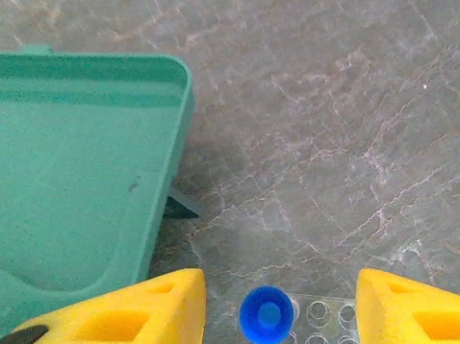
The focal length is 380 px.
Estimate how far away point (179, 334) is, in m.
0.072
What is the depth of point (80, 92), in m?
0.248
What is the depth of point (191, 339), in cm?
8.1
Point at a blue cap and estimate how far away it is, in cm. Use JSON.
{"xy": [267, 311], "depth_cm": 10.7}
